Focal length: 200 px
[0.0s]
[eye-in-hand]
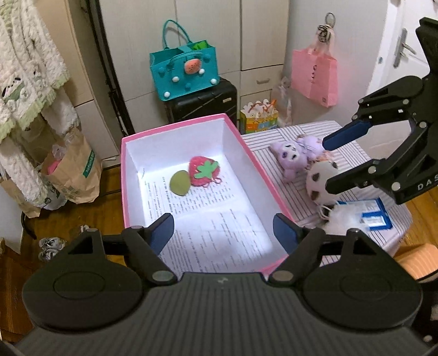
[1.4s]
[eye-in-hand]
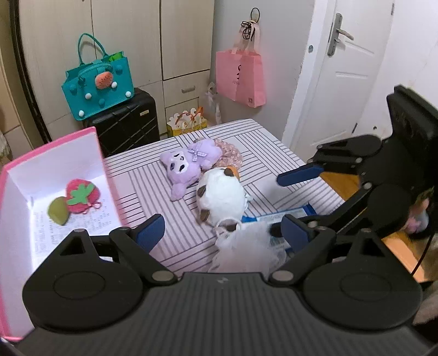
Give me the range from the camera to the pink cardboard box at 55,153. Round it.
0.26 m
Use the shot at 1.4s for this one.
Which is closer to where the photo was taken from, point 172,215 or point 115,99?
point 172,215
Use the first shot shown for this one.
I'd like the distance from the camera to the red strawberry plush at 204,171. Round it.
0.38 m
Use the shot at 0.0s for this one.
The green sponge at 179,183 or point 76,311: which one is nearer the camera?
point 76,311
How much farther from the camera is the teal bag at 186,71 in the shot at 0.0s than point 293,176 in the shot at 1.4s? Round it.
0.55 m
